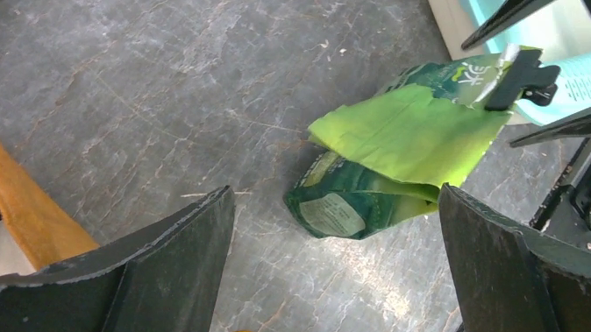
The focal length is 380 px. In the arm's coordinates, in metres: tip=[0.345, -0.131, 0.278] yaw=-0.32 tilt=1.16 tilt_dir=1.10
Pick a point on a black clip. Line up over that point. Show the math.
Black clip: pixel (527, 81)
Where the gripper would land: (249, 226)
Offset right in the picture ≈ 0.193 m
Offset up in the picture ≈ 0.110 m
Picture right, in the arm's axes = (cos(yaw), sin(yaw)) = (cos(-0.32), sin(-0.32)) = (0.949, -0.315)
Picture up, in the arm's axes = (-sin(yaw), cos(yaw)) = (0.315, 0.949)
Move = offset right × picture right + offset up × picture up = 0.193 × (0.949, -0.315) + 0.110 × (0.315, 0.949) = (0.218, 0.044) m
Target = tip + move = (0.345, -0.131) + (0.218, 0.044) = (0.563, -0.087) m
Length of the move = √(0.218² + 0.044²) = 0.222 m
Lined up already (within 0.02 m)? 0.222 ≥ 0.02, so no
